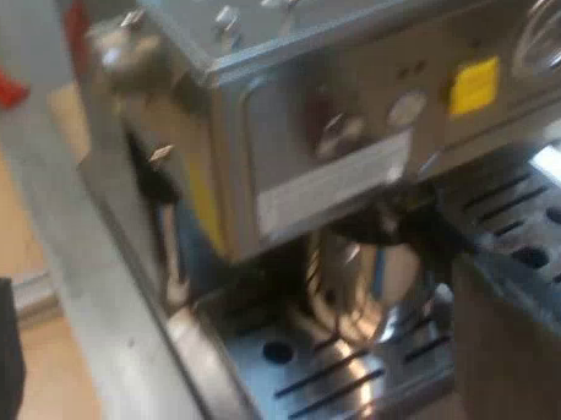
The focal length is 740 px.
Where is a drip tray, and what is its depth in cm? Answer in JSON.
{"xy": [299, 374], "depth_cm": 44.1}
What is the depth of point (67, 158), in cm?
60.5
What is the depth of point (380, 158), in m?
0.292
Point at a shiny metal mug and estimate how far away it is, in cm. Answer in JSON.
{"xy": [369, 290], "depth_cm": 42.9}
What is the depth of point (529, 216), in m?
0.514
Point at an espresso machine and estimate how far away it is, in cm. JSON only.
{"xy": [328, 28], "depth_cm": 24.1}
